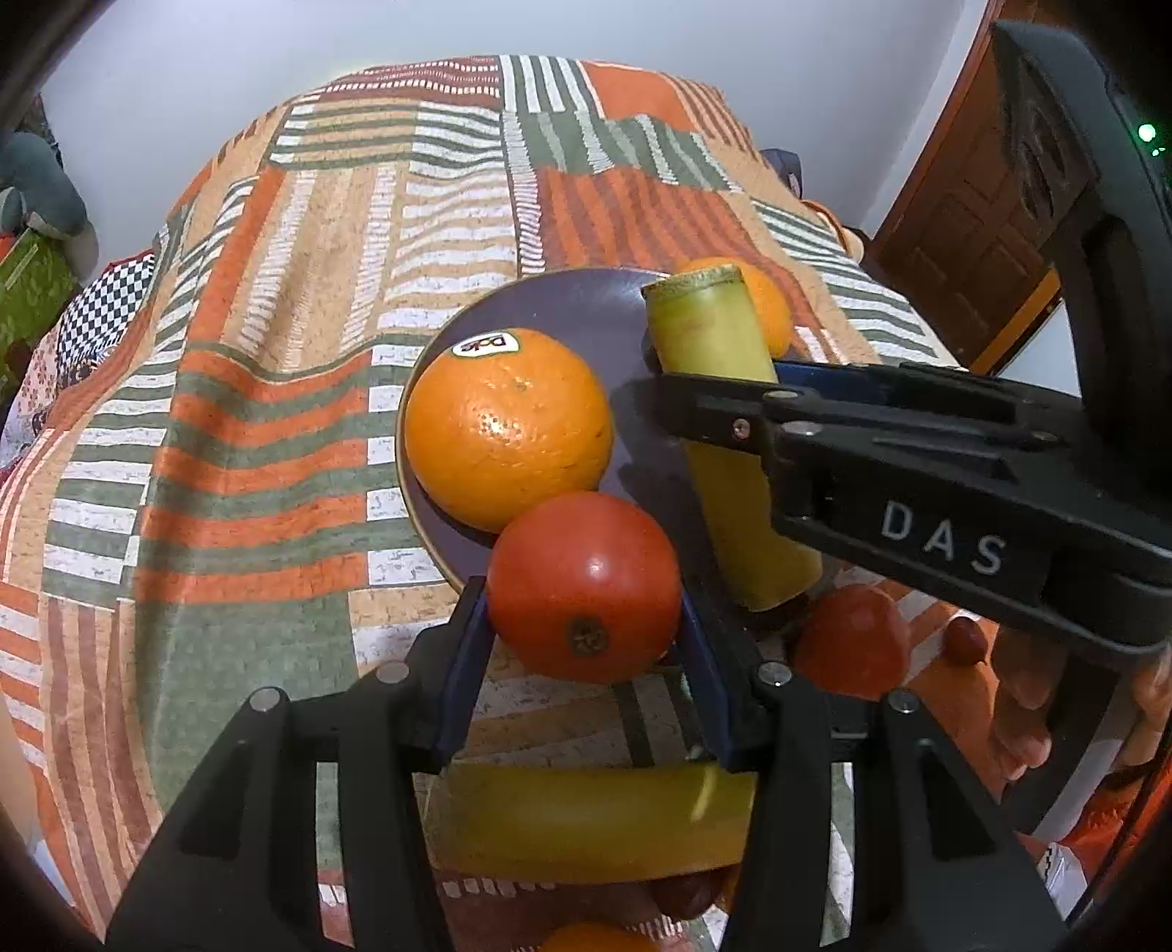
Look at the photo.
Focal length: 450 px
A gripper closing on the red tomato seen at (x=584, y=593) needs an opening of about 44 mm.
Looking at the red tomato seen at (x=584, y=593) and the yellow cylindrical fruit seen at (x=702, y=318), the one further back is the yellow cylindrical fruit.
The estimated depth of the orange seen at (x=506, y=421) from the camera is 124 mm.
